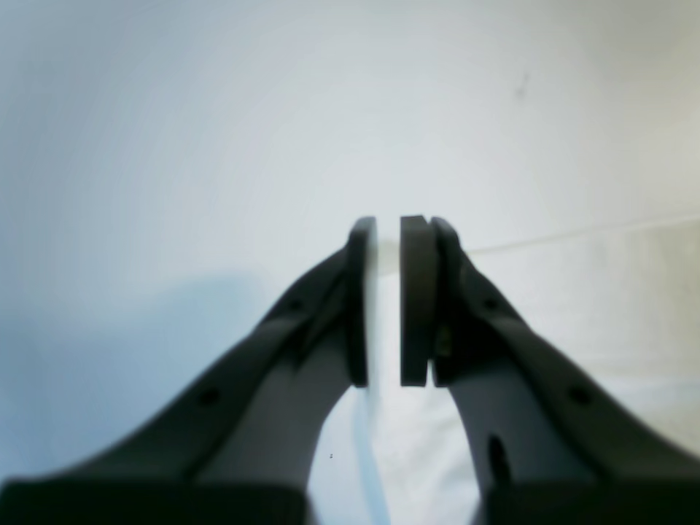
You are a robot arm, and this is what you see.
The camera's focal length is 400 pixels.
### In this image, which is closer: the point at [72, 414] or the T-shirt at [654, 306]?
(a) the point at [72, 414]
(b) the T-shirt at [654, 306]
b

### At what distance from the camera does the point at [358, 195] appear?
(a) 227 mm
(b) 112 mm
a

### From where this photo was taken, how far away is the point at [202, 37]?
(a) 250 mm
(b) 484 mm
a

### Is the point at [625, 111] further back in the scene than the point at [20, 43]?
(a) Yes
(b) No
b

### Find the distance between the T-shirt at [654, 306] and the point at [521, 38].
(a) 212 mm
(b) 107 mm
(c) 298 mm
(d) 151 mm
d

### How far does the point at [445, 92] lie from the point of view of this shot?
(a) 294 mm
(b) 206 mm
b

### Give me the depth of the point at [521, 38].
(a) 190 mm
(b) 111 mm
a

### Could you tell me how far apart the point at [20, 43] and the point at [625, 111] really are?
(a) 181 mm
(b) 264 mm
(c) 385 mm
c

